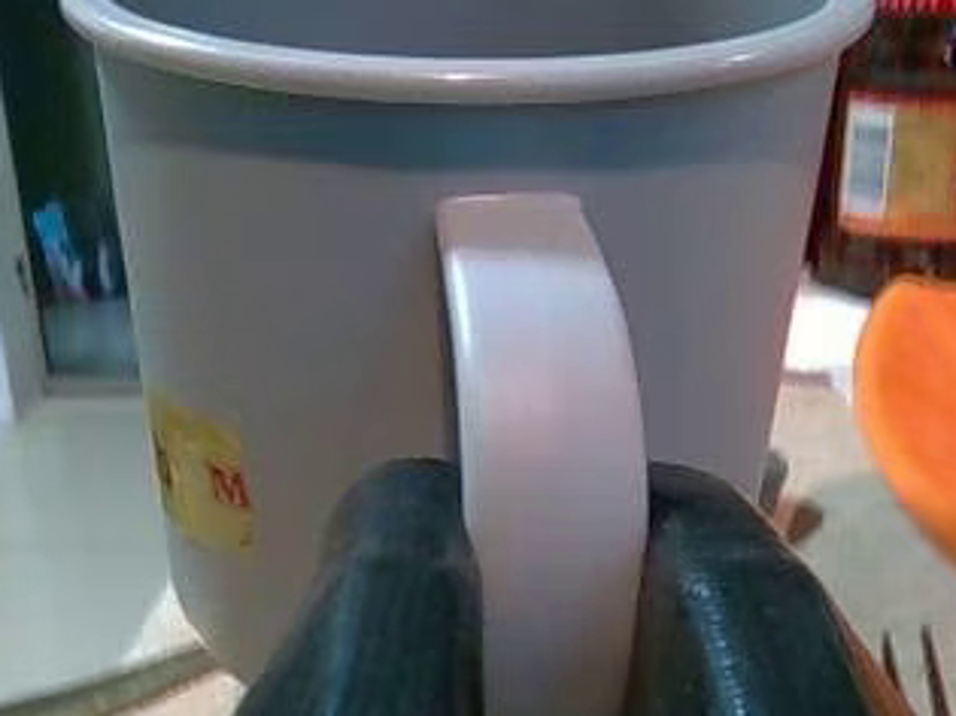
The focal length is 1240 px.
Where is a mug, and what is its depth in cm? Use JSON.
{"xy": [465, 177], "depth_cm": 11.2}
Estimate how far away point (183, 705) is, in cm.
22.5
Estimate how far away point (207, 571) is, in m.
0.16
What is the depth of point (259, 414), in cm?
13.7
